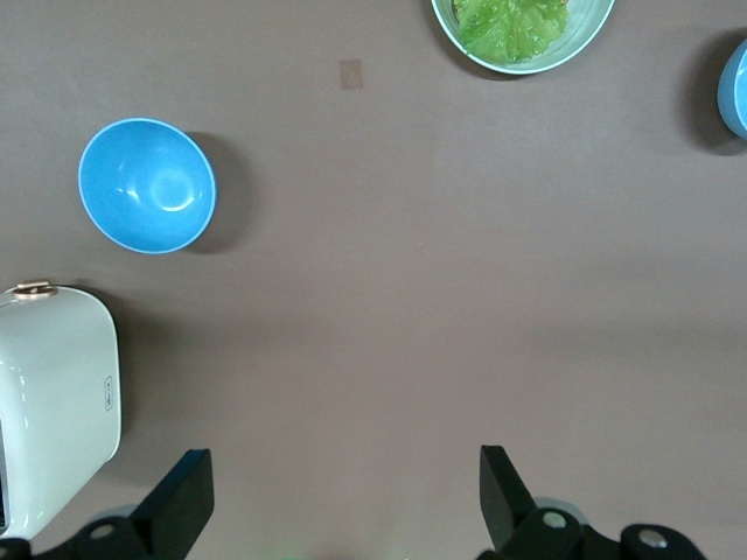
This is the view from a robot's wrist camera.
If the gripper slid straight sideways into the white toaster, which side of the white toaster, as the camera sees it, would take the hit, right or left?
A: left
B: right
B
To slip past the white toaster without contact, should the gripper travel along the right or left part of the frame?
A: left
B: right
B
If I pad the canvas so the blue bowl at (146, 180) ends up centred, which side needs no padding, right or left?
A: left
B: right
B
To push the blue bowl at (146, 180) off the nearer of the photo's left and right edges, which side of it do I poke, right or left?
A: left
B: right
B
